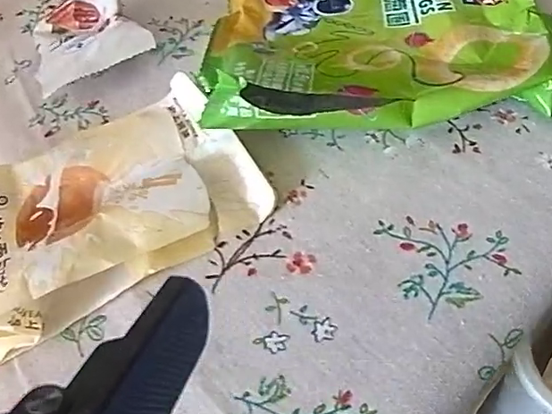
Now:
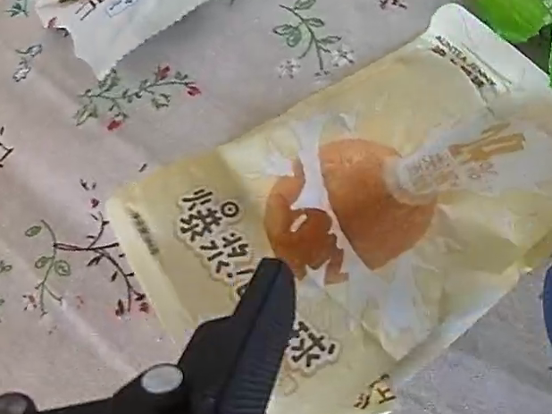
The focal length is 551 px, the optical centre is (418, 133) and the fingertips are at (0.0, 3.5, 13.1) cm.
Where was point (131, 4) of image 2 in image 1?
[80, 49]
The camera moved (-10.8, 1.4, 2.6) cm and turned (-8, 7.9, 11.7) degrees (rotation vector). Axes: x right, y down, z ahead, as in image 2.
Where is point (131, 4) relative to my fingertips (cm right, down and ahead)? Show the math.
Same point in image 1: (80, 49)
Lens distortion: too large to triangulate
Estimated depth ≈ 19.0 cm
Right of the camera ≈ -11.2 cm
Down from the camera ≈ -5.0 cm
From the fingertips = (right, down, depth) - fingertips = (-11.2, -5.0, 19.0) - (0.0, 3.5, 13.1) = (-11.2, -8.5, 5.9) cm
Between the fingers? no
